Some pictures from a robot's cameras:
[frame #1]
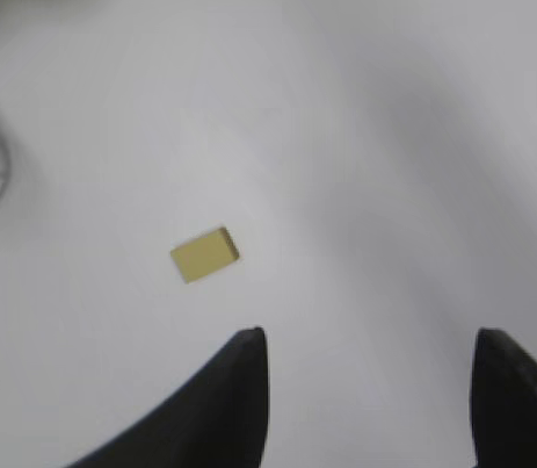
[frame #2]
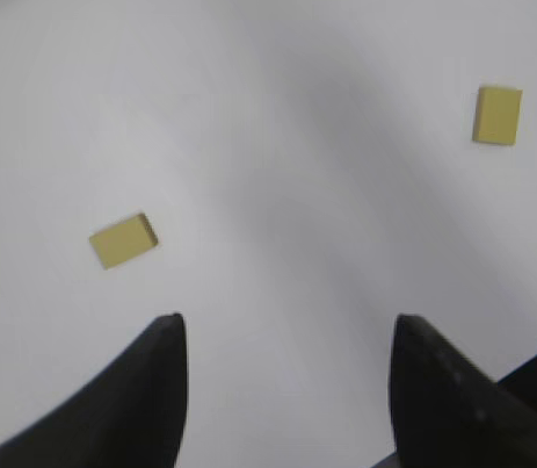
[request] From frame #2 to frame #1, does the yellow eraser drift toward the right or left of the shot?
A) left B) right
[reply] B
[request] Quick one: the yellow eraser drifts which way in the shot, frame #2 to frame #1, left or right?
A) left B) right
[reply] B
